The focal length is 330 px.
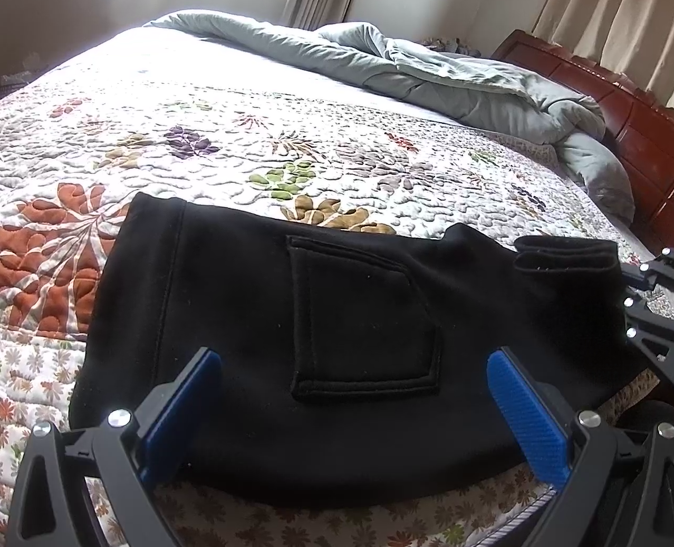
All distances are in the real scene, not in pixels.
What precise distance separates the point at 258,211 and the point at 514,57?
2.022 meters

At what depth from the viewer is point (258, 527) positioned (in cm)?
11.0

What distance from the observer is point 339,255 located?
20.7 centimetres

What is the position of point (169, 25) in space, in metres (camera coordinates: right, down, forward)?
(-0.775, -1.096, 0.981)

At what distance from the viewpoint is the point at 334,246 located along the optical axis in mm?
210

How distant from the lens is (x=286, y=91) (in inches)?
26.40

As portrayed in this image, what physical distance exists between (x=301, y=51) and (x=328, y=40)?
357mm

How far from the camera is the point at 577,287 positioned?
22.7cm

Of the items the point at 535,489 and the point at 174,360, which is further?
the point at 535,489

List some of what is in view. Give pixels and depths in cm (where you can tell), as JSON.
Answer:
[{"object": "bed", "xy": [258, 91], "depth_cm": 61.7}, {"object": "patch pocket", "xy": [364, 318], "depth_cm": 19.0}, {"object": "reddish wooden headboard", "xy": [670, 165]}, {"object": "grey-green duvet", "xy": [459, 75], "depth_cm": 86.6}, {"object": "black pants", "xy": [258, 318], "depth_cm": 16.1}]

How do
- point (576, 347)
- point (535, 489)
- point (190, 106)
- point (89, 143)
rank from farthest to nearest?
point (190, 106) > point (89, 143) > point (576, 347) > point (535, 489)

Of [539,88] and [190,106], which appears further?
[539,88]

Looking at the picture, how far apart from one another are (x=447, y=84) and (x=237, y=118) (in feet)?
2.495

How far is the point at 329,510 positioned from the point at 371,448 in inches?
1.55

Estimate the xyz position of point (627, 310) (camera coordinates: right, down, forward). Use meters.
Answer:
(0.231, 0.032, 0.179)

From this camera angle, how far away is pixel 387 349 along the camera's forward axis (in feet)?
0.607

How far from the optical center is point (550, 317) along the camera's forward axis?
256mm

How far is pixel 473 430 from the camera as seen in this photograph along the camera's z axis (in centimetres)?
16.8
